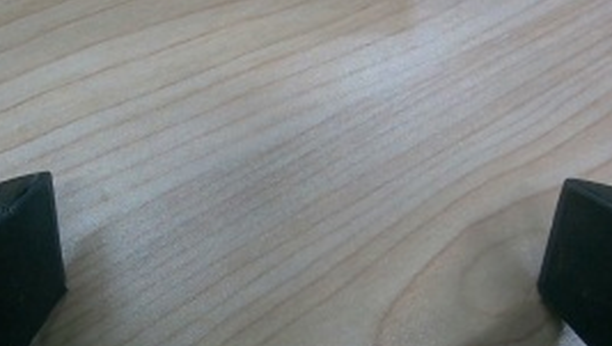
[request] From this vantage point, how far off is point column 592, row 250?
[reply] 80 mm
[request] From this vantage point, how far off is point column 590, row 134?
[reply] 118 mm
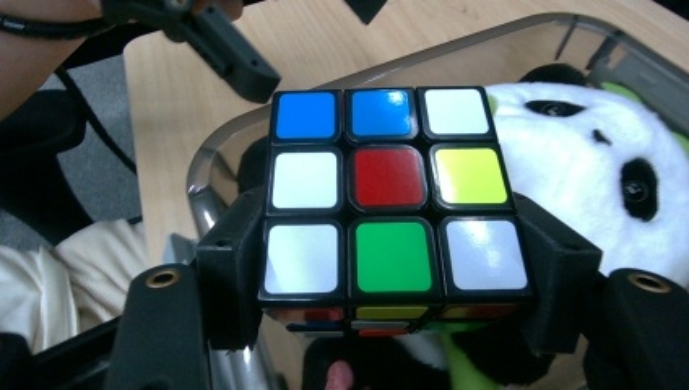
[request] From this vantage point, how far off is point column 615, row 277?
[reply] 65 mm
[request] From this vantage point, how far off is the glossy multicoloured puzzle cube at column 390, row 195?
[reply] 85 mm
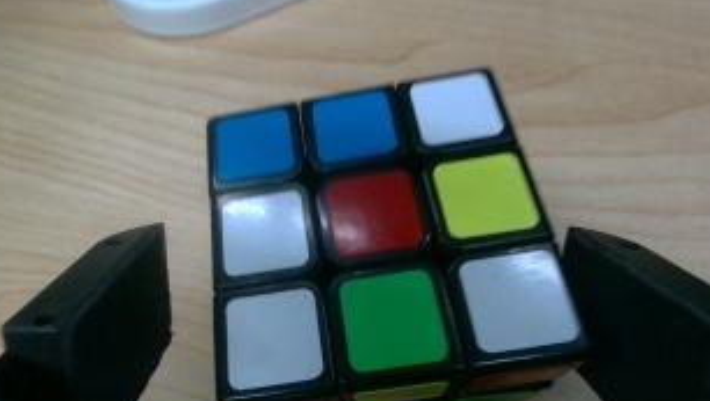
[request] From this vantage point, how far off is the scrambled cube at column 388, row 256?
[reply] 71 mm
[request] From this vantage point, how far off is point column 560, row 112?
[reply] 163 mm
